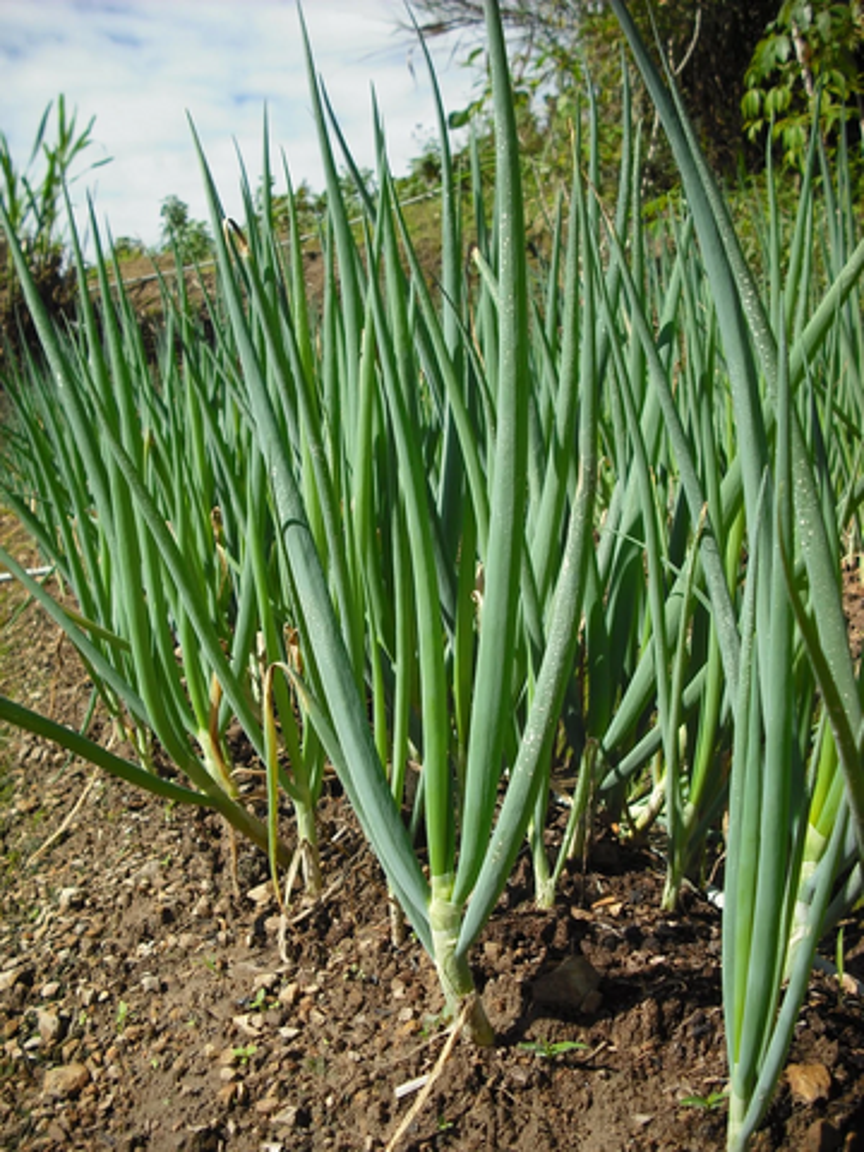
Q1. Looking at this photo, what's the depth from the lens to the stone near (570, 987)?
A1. 67.1 cm

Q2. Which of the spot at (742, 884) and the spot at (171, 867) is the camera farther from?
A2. the spot at (171, 867)

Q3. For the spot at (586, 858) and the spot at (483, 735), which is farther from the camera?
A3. the spot at (586, 858)

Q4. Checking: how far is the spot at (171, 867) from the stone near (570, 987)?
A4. 32.5 cm

